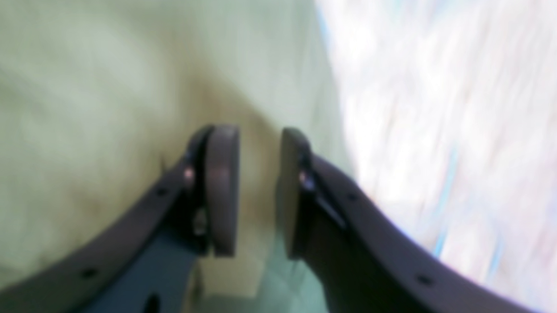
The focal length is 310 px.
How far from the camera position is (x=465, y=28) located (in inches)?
7.37

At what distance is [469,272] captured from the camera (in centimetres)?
18.8

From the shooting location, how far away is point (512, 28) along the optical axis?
186 millimetres

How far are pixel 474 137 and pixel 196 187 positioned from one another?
0.17m

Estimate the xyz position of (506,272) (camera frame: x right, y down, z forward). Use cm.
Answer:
(13.1, 6.7, 18.7)

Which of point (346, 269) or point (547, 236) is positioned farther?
point (547, 236)

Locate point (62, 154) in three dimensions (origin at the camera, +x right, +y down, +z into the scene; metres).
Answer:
(-0.142, -0.001, 0.194)

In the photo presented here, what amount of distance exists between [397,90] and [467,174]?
0.06 m

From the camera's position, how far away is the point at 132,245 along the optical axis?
0.06 metres

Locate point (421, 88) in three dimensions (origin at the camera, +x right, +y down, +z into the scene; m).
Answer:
(0.083, -0.040, 0.189)

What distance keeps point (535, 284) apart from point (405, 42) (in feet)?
0.52

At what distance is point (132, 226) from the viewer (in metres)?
0.07

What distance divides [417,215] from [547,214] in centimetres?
7.0

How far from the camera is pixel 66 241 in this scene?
0.635 ft

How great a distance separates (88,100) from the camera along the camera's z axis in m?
0.19

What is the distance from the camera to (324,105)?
0.19 metres

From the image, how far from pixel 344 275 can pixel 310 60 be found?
5.61 inches

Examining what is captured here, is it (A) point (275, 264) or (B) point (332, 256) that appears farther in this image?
(A) point (275, 264)

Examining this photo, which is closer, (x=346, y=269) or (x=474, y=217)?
(x=346, y=269)

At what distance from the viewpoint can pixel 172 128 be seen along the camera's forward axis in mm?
192

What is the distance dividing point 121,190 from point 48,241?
0.06 metres
